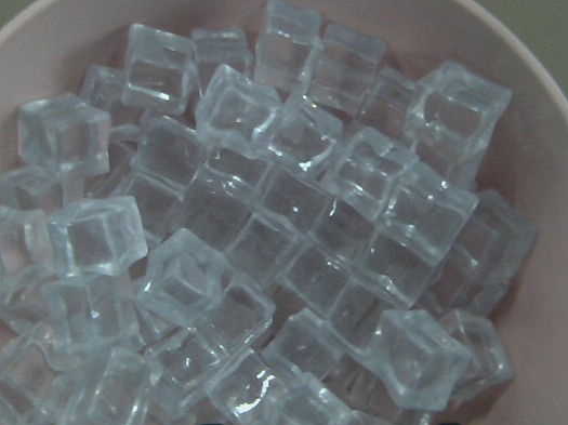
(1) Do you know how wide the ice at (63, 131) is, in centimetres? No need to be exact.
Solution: approximately 3 centimeters
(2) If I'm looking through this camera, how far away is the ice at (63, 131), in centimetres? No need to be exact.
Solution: approximately 16 centimeters
